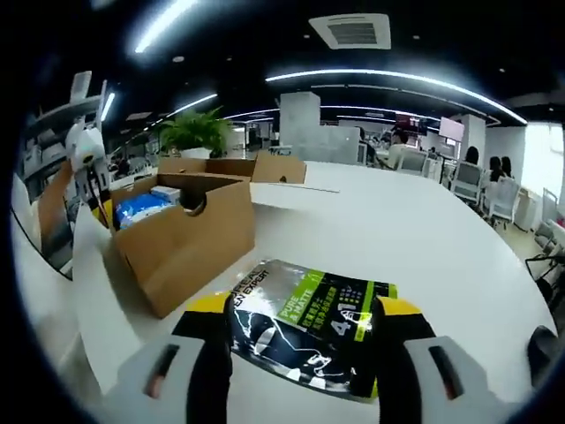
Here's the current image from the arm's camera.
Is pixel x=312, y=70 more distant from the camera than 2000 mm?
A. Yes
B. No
A

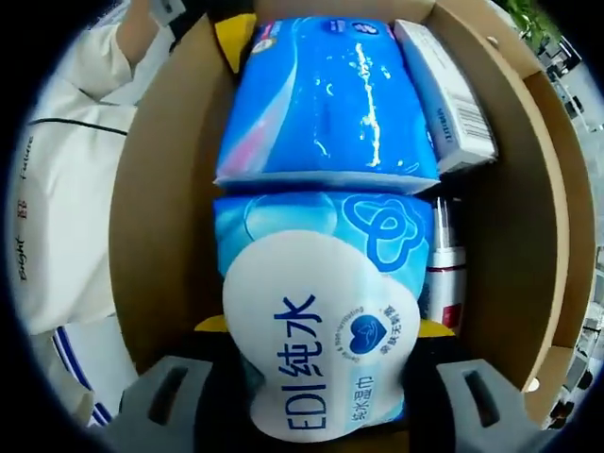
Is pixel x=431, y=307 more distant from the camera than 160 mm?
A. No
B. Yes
A

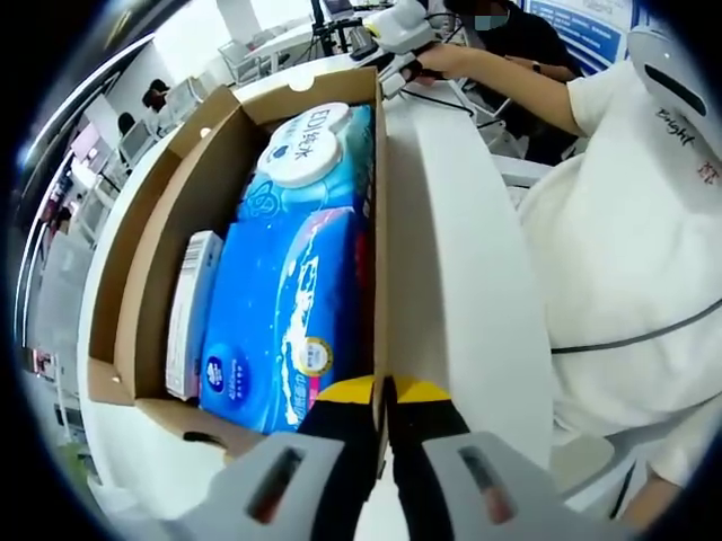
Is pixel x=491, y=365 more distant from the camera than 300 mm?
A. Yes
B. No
B

